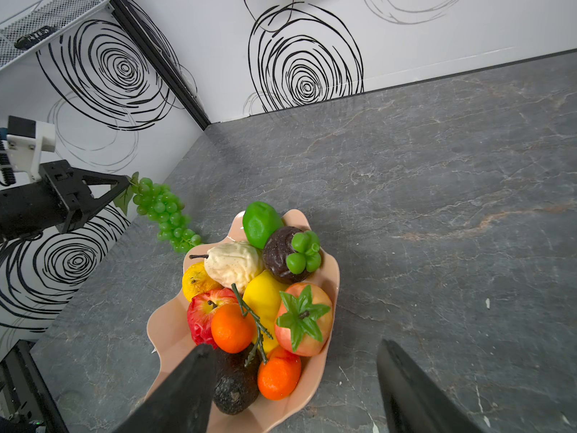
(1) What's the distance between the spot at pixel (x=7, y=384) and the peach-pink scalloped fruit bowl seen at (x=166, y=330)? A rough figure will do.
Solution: Around 45 centimeters.
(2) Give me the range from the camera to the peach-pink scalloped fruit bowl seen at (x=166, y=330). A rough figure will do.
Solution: Around 31 centimeters.
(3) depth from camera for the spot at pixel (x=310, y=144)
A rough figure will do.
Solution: Around 50 centimeters.
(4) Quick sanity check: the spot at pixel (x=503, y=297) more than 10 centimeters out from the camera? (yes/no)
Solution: Yes.
